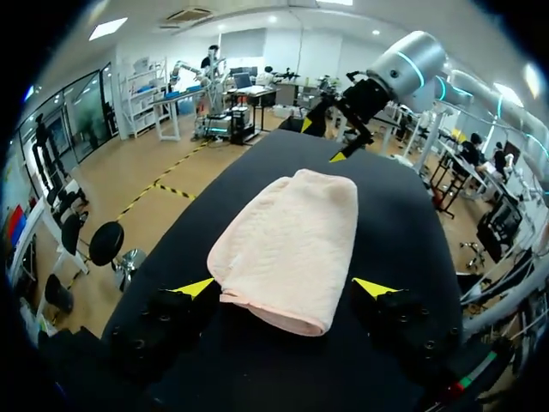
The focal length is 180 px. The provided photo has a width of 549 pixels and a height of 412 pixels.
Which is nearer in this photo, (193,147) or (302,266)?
(302,266)

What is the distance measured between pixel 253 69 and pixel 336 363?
494.9cm

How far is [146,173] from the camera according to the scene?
5.592 ft

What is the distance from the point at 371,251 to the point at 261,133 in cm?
255.3

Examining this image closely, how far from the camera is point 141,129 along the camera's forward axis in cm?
257.5

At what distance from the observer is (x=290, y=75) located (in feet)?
9.675

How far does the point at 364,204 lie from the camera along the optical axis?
427 millimetres

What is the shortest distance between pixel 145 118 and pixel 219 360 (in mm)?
4185

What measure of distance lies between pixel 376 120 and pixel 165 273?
5.746ft

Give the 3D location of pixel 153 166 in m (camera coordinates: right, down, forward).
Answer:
(-1.600, -0.574, 1.813)

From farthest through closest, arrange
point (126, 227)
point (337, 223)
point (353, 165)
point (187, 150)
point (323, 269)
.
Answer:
point (187, 150)
point (126, 227)
point (353, 165)
point (337, 223)
point (323, 269)

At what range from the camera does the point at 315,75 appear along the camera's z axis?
2.989 m

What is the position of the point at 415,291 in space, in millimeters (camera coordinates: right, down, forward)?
(262, 154, 261)

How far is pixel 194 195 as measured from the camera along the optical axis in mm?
1517

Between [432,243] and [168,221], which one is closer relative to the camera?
[432,243]

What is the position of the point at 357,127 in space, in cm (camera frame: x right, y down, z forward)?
(14.4, -16.4, 30.0)

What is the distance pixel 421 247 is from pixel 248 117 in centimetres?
259.6

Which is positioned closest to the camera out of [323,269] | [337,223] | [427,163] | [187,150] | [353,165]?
[323,269]

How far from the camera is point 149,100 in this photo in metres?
2.421

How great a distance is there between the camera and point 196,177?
1.711 metres

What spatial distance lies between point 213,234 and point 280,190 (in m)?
0.186

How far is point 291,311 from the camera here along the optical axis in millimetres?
198

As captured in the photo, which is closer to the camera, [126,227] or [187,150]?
[126,227]
